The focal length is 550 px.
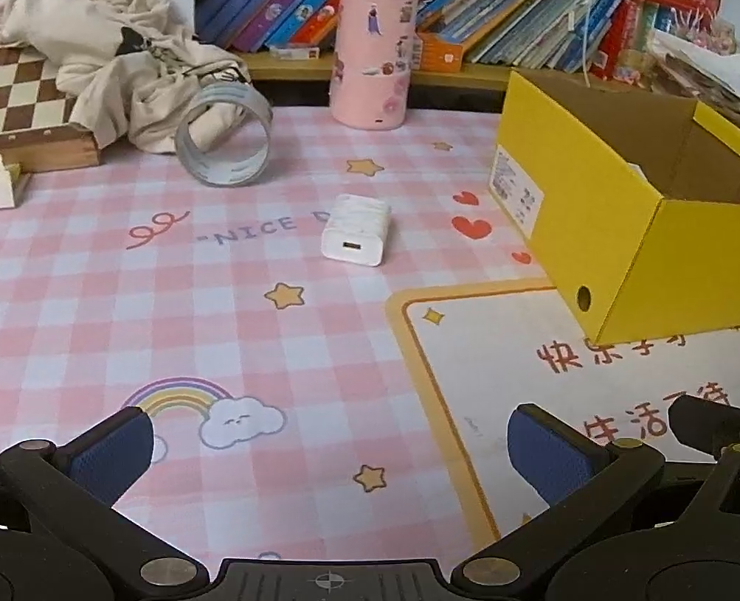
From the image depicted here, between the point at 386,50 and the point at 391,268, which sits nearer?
the point at 391,268

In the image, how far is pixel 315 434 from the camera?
0.287 m

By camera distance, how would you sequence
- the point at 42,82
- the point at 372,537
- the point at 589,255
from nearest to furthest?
the point at 372,537, the point at 589,255, the point at 42,82

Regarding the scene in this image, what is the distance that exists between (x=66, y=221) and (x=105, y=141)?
9.8cm

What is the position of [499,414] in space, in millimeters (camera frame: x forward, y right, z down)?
(313, 76, 67)

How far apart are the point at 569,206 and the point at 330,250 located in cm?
17.9

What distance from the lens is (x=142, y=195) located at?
1.452 feet

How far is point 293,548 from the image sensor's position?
236mm

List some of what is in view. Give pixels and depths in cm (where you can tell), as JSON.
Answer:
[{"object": "chessboard", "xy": [21, 101], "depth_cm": 43.1}, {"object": "clear tape roll", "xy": [224, 141]}, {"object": "yellow cardboard box", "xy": [700, 256], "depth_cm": 32.5}, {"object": "pink cylinder tin", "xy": [375, 53], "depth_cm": 53.8}, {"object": "white charger block", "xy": [355, 230], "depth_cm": 39.2}]

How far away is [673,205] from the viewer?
0.289 meters

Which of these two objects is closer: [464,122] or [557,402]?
[557,402]

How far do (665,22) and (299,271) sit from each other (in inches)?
30.96

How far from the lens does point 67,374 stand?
0.289m

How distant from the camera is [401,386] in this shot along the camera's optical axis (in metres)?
0.321

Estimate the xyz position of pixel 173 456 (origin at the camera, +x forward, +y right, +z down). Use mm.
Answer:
(263, -99, 81)

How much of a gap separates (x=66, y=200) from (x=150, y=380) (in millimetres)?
233

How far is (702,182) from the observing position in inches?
20.18

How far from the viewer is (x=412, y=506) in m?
0.261
